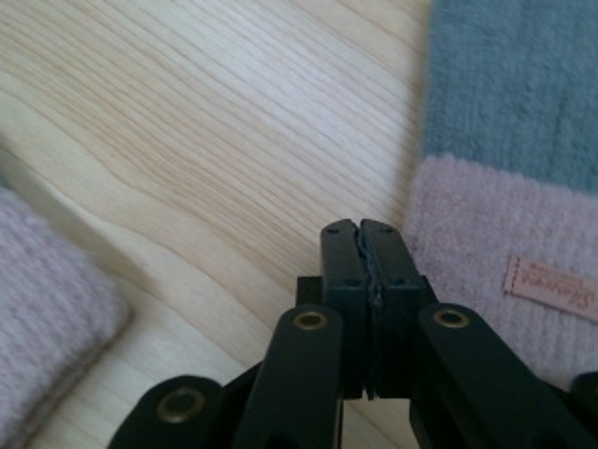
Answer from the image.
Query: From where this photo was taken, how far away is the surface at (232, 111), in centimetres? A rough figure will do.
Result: approximately 13 centimetres
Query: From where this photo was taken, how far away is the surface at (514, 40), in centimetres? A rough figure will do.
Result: approximately 12 centimetres
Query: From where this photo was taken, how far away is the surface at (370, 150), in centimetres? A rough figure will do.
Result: approximately 13 centimetres
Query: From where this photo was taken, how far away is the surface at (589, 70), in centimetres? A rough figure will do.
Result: approximately 13 centimetres
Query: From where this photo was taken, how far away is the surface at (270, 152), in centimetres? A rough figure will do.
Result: approximately 13 centimetres
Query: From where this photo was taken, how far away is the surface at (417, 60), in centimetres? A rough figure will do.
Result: approximately 13 centimetres
